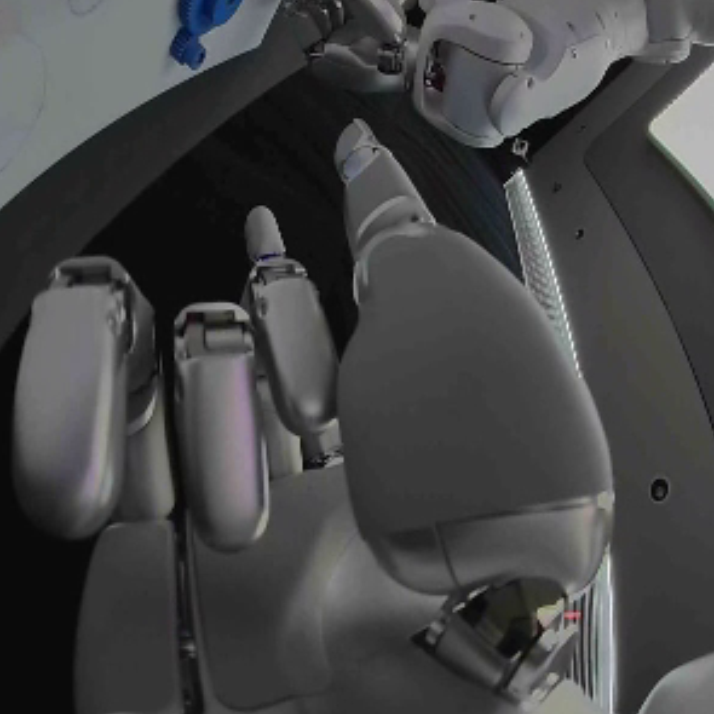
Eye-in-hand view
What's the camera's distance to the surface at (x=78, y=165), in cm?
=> Estimated at 15.9 cm.
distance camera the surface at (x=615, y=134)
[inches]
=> Approximately 74.2 in.
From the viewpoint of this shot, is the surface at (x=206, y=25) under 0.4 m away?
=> yep
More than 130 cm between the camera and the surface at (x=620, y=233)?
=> yep
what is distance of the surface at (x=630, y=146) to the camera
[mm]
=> Close to 1755 mm.
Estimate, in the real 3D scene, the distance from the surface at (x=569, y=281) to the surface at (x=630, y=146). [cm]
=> Around 108.2 cm.
